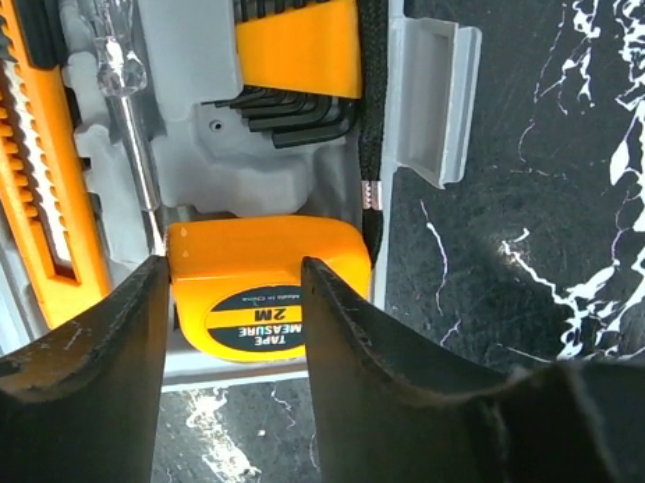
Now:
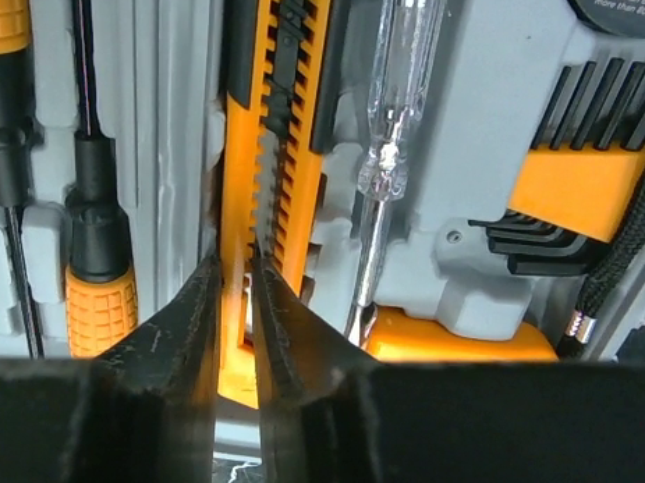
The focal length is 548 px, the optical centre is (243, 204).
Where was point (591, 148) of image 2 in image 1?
[291, 8]
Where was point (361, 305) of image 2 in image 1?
[150, 210]
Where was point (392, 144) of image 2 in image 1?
[113, 42]
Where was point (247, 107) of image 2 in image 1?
out of view
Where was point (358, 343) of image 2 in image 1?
[165, 251]
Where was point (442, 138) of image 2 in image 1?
[147, 24]
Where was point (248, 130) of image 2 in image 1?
out of view
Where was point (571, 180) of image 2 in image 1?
[287, 42]
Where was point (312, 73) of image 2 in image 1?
out of view
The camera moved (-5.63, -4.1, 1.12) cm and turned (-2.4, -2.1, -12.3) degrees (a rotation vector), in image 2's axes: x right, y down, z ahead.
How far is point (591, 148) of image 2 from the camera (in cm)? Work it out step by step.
Match in image 1: (291, 8)
Lens distortion: small
With the camera's turn undone = (291, 8) rotated by (2.4, 2.1, 12.3) degrees = (356, -2)
Shift in x = 356 - 591 = -235 px
Pixels from centre = 356 - 243 = 113 px
Depth = (focal length × move right - pixels from centre × move ahead) / shift = (548 × (-5.63) - 113 × 1.12) / (-235) = (-3085.24 - 126.56) / (-235) = -3211.8 / (-235) = 13.7 cm
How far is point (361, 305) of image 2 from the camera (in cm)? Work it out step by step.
Match in image 1: (150, 210)
Lens distortion: small
With the camera's turn undone = (150, 210) rotated by (2.4, 2.1, 12.3) degrees = (174, 170)
Shift in x = 174 - 361 = -187 px
Pixels from centre = 174 - 243 = -69 px
Depth = (focal length × move right - pixels from centre × move ahead) / shift = (548 × (-5.63) - (-69) × 1.12) / (-187) = (-3085.24 - (-77.28)) / (-187) = -3007.96 / (-187) = 16.1 cm
